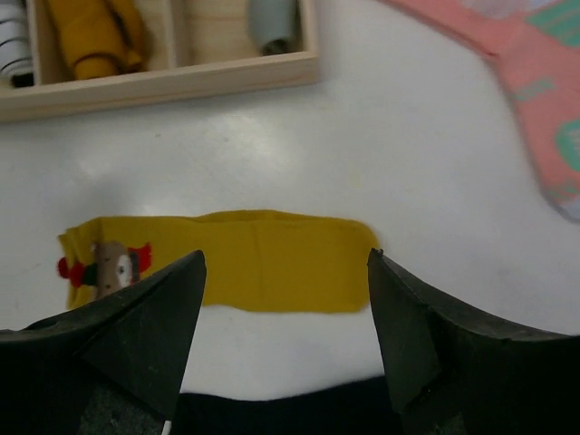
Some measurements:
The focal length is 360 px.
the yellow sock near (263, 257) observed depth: 30.6 cm.
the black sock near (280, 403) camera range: 31.1 cm.
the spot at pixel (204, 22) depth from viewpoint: 32.0 cm.
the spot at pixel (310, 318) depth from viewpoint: 31.5 cm.
